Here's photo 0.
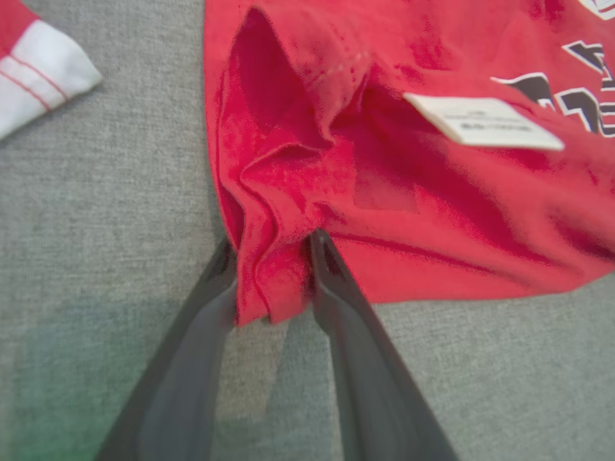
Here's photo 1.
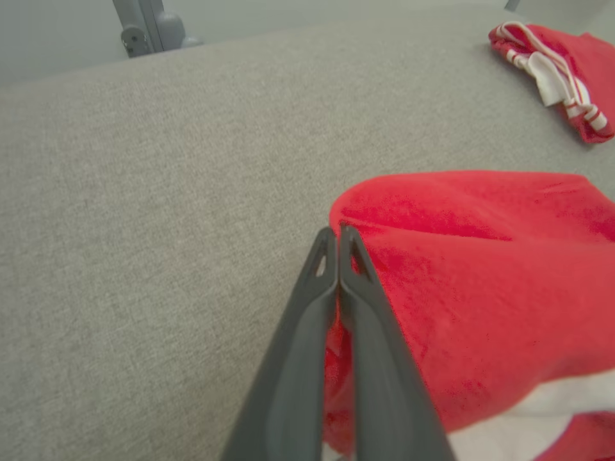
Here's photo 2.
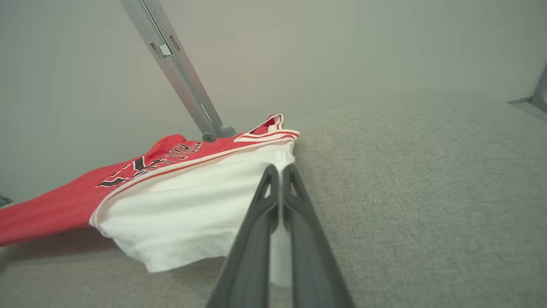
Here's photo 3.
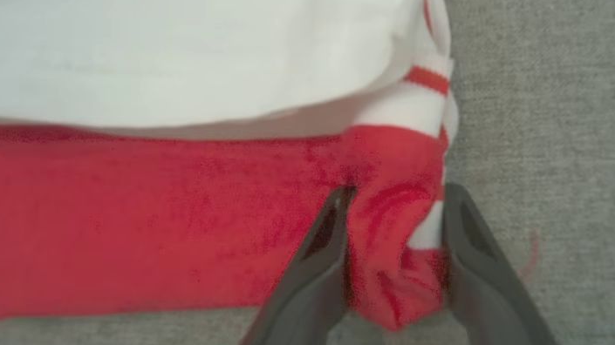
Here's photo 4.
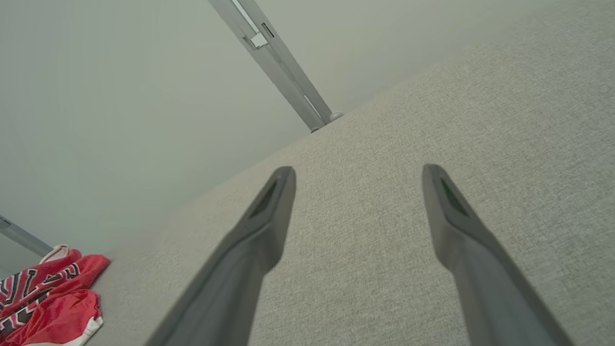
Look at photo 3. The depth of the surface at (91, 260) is 11.7 cm.
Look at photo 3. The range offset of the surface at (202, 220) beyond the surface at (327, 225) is 2.5 cm.
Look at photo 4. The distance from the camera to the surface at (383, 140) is 33.3 cm.
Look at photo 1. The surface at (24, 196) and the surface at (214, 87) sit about 13.3 cm from each other.
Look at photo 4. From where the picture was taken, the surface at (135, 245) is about 55.0 cm away.
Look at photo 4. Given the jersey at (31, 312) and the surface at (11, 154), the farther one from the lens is the surface at (11, 154).
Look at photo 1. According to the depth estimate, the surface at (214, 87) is 22.8 cm from the camera.
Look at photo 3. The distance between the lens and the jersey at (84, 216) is 12.0 cm.
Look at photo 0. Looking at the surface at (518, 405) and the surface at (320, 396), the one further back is the surface at (518, 405).
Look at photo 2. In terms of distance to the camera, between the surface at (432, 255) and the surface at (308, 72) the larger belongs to the surface at (308, 72).
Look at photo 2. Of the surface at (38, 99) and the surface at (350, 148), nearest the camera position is the surface at (350, 148).
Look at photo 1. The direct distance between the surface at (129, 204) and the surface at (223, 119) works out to 8.2 cm.
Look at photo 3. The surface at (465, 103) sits 10.4 cm from the camera.
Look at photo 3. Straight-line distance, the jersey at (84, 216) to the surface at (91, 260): 1.2 cm.
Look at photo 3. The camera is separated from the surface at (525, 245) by 8.9 cm.
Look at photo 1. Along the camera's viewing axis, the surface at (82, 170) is 18.4 cm out.
